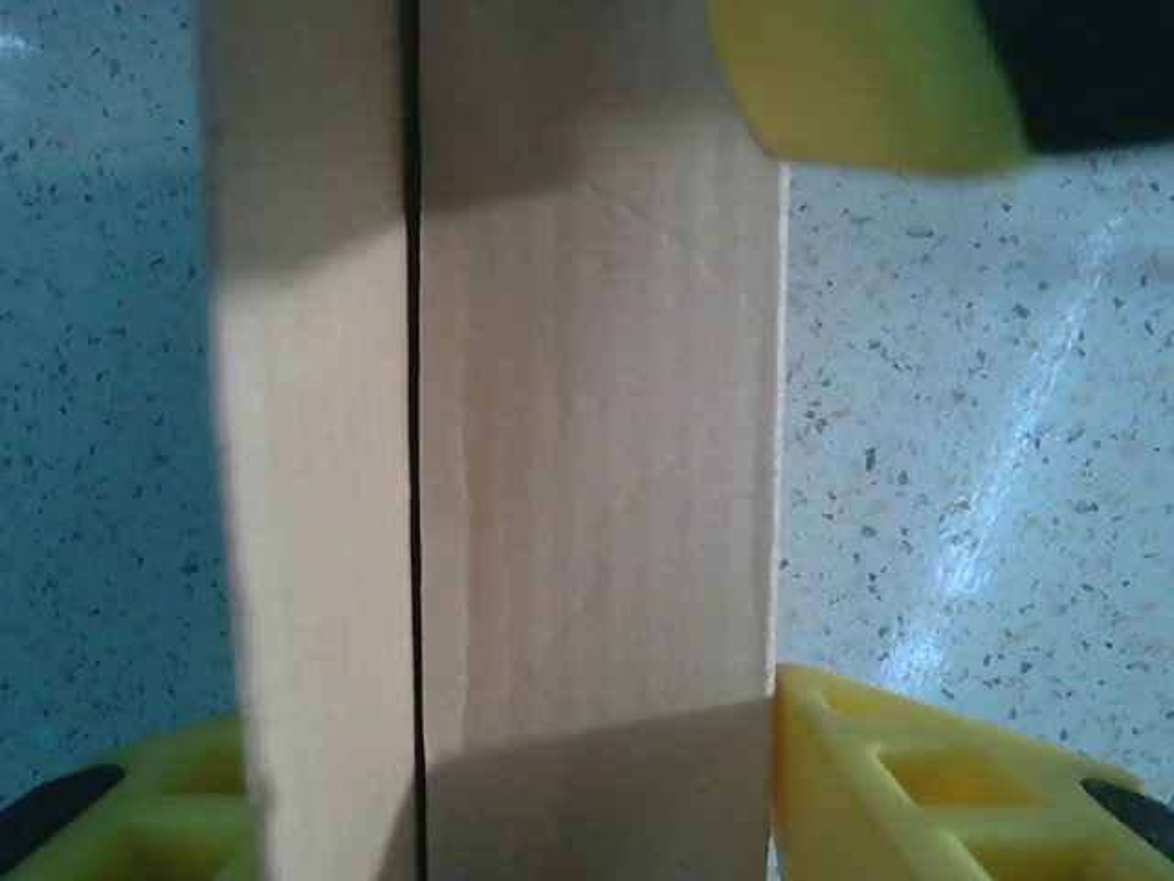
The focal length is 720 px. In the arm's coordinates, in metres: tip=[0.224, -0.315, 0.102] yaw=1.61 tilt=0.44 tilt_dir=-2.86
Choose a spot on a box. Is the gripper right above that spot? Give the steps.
Box: at (587, 461)
Spot straight below the gripper: (596, 702)
Gap right in the image: about 0.001 m
Gap up in the image: about 0.033 m
Image right, in the arm's axes = (cos(yaw), sin(yaw)) = (cos(1.61), sin(1.61)) = (-0.039, 0.999)
Image up, in the arm's axes = (-sin(yaw), cos(yaw)) = (-0.999, -0.039)
Move = gap right * image right + gap up * image up = 0.001 * (-0.039, 0.999) + 0.033 * (-0.999, -0.039) = (-0.033, 0.000) m
Target = tip + move = (0.224, -0.315) + (-0.033, 0.000) = (0.191, -0.315) m
Distance to move = sqrt((-0.033)^2 + 0.000^2) = 0.033 m
Lined up (within 0.02 m)? 0.033 >= 0.02, so no
